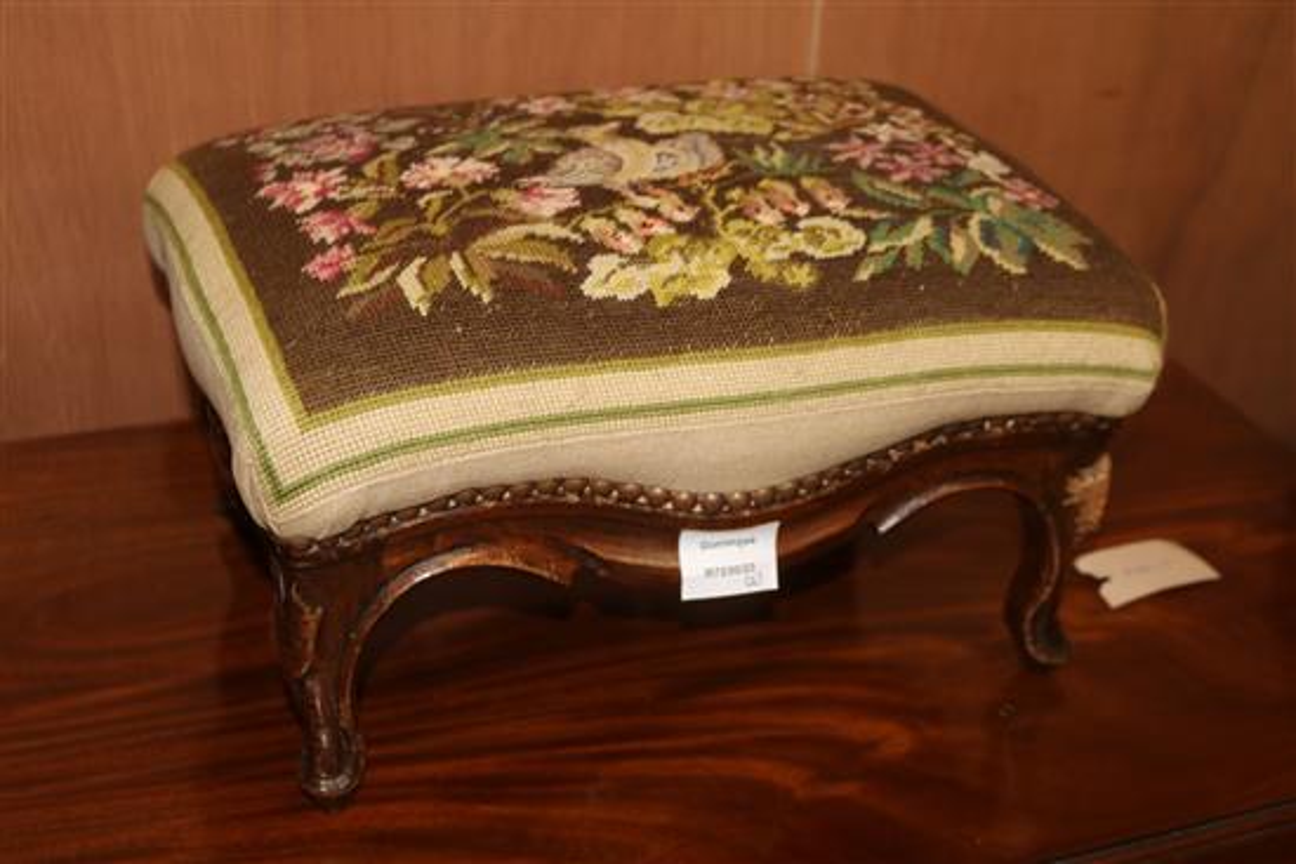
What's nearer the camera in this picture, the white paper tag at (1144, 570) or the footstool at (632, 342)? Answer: The footstool is nearer the lens.
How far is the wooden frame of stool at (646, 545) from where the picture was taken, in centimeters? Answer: That's 99 centimeters.
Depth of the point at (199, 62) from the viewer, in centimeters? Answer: That's 118 centimeters.
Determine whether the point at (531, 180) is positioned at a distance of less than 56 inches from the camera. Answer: Yes
